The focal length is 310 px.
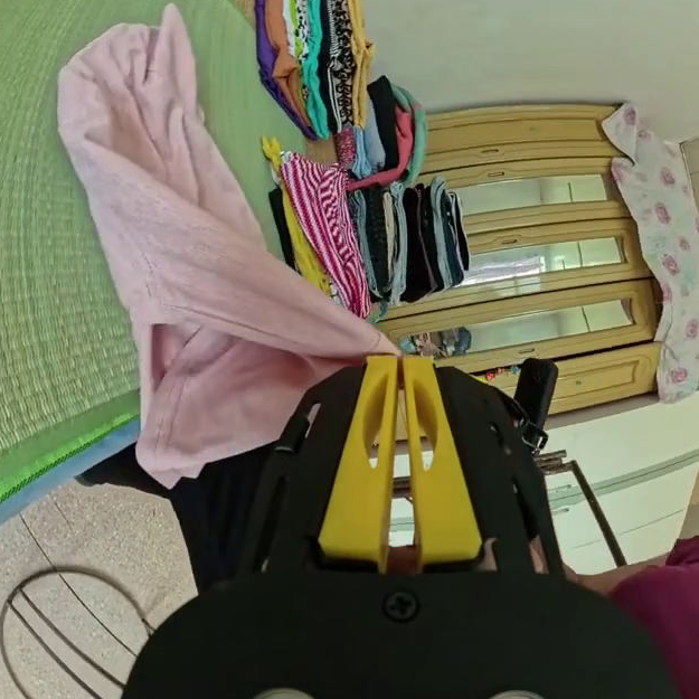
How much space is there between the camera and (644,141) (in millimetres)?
1146

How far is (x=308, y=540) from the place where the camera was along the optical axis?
62 mm

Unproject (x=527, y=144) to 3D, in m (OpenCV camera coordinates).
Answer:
(0.989, -1.243, 1.434)

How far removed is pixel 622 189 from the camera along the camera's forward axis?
50.60 inches

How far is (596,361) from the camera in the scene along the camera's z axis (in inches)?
58.34

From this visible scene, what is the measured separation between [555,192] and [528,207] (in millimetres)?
227

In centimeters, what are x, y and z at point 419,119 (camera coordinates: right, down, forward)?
(27.5, -105.6, 119.2)

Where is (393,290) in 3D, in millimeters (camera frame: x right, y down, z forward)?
(174, -244, 1269)

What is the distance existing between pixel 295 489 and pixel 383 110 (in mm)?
1511

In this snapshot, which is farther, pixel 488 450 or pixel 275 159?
pixel 275 159

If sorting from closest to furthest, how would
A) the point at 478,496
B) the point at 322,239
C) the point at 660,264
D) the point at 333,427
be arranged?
the point at 478,496, the point at 333,427, the point at 322,239, the point at 660,264

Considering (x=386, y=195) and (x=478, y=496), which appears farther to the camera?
(x=386, y=195)

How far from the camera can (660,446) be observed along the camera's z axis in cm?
142.2

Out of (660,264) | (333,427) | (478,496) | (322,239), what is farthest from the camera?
(660,264)

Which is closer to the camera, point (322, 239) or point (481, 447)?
point (481, 447)

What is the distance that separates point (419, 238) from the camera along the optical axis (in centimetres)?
124.8

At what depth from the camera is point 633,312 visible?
1.42 meters

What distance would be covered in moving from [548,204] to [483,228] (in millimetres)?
454

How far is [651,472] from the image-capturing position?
1.46 metres

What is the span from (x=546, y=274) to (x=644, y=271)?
706mm

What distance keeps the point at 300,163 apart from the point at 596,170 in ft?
6.23

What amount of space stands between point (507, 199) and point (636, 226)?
0.88m

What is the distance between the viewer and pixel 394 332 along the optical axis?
5.963 feet
